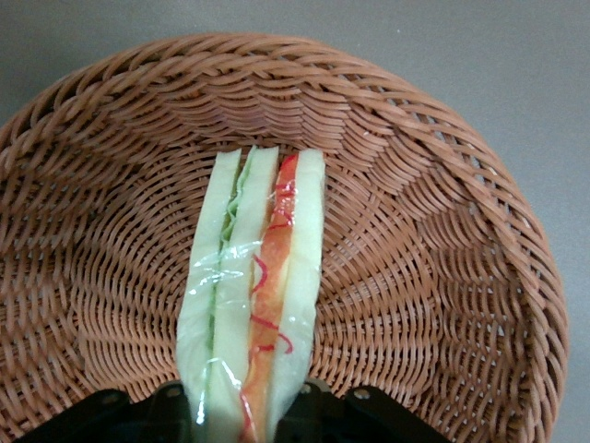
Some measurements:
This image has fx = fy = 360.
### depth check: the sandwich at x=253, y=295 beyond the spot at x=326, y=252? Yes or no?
No.

